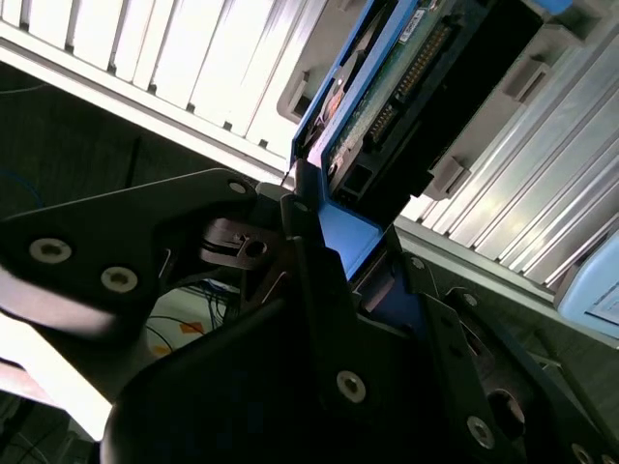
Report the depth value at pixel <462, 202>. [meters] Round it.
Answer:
0.43 m.
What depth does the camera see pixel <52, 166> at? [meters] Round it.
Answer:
1.31 m.
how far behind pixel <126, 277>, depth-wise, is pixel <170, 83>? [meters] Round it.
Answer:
0.30 m.
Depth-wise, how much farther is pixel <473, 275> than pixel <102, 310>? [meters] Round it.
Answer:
0.42 m.
